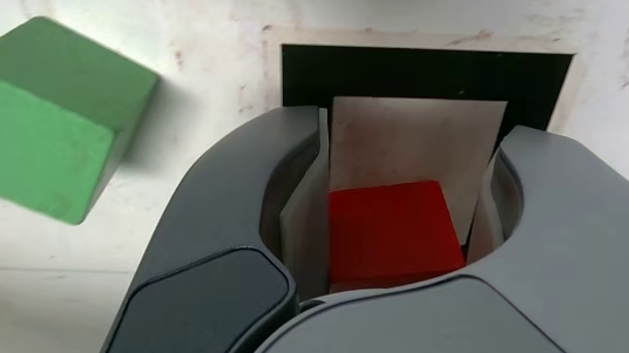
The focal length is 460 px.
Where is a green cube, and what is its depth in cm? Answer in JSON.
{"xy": [48, 107], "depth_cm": 11.9}
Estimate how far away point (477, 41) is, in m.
0.150
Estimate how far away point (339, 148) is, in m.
0.173
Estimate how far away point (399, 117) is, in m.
0.166
